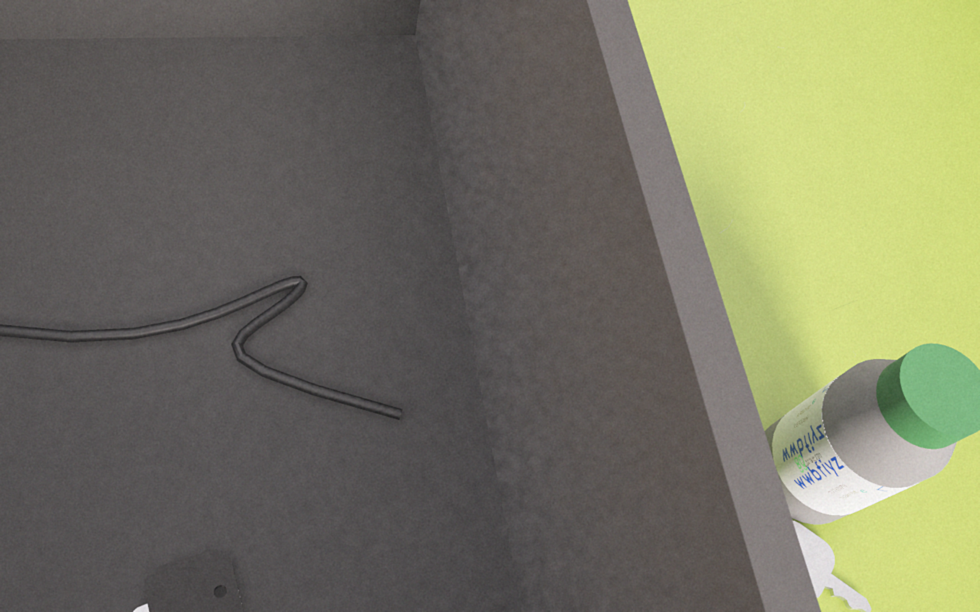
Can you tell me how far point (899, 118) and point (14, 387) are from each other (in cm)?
40.4

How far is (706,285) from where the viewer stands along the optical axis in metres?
0.175

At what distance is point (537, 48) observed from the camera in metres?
0.240

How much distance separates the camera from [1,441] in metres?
0.299

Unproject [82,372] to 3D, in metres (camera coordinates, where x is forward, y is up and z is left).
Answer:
(0.314, -0.023, 0.141)

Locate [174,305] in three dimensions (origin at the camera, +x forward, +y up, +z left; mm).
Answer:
(331, 0, 115)

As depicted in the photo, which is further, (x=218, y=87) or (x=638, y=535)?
(x=218, y=87)

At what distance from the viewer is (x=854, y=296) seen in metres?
0.392

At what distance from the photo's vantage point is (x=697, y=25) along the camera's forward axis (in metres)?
0.448

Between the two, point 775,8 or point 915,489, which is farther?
point 775,8

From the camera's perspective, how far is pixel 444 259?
1.181ft

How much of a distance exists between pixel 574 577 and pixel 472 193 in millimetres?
142

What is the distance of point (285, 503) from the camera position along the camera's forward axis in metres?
0.307

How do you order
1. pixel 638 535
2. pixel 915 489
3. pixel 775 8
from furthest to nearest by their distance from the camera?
pixel 775 8, pixel 915 489, pixel 638 535

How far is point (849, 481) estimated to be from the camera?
0.989 feet

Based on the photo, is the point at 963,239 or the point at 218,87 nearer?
the point at 218,87

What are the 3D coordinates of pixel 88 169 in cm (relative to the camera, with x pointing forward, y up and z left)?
(34.9, 5.2, 15.4)

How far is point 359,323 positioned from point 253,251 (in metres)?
0.050

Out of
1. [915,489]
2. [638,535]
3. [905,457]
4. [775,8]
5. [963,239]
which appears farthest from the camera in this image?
[775,8]

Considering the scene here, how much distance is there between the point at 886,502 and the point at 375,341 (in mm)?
206

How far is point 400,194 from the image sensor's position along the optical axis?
37.0 centimetres

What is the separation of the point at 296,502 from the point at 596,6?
19.2 cm

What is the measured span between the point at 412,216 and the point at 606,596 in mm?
189
